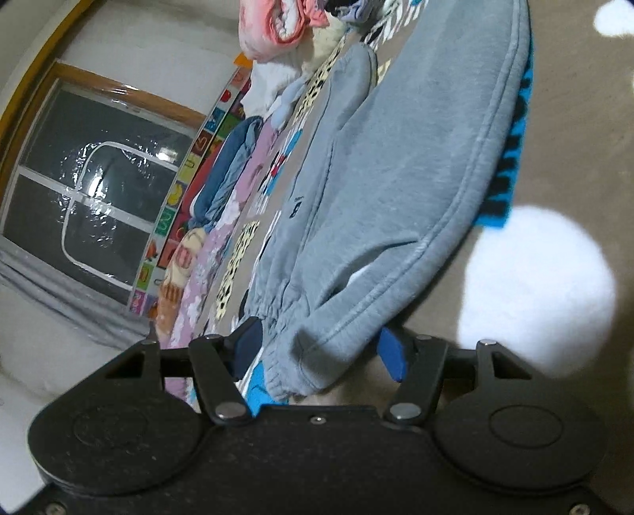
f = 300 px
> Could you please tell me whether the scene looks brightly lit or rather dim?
Rather dim, soft lighting
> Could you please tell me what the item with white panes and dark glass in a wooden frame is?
It is a window.
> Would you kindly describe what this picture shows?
A tilted view from above a black gripper shows grey trousers lying on a patterned blanket, with other folded clothes and a window in the background.
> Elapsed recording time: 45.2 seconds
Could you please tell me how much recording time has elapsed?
The elapsed recording time is 45.2 seconds.
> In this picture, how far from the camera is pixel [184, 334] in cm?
117.1 centimeters
